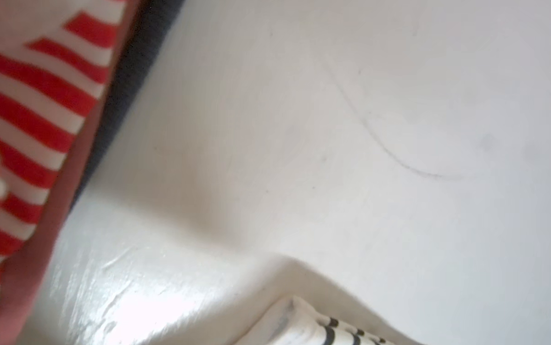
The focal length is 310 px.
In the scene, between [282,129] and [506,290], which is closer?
[282,129]

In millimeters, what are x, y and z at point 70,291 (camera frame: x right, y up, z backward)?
(-70, -38, -94)

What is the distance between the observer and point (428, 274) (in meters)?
0.156

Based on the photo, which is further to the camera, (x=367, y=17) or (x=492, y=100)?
(x=492, y=100)

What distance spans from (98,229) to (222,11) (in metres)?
0.073

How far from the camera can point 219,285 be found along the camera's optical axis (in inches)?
4.52

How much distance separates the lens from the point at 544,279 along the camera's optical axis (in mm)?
193

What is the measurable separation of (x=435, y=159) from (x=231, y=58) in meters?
0.093

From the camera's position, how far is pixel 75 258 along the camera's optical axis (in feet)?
0.303

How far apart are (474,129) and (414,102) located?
1.36 inches

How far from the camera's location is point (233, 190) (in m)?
0.107

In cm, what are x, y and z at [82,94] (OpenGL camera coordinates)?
(-4.3, 1.6, -6.6)

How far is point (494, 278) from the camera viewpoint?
0.176 meters

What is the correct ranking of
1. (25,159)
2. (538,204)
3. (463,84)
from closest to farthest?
(25,159) < (463,84) < (538,204)

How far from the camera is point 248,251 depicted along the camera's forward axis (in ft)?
0.380

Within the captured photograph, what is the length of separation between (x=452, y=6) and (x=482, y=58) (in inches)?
0.96

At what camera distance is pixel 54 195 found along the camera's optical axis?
70mm

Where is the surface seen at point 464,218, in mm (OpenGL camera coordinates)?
(87, -21, -154)

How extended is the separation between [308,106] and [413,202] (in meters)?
0.065

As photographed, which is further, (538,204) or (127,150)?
(538,204)

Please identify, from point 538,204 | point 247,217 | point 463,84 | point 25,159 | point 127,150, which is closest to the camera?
point 25,159

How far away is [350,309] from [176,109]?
0.372 ft

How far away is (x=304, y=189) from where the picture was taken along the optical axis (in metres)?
0.118
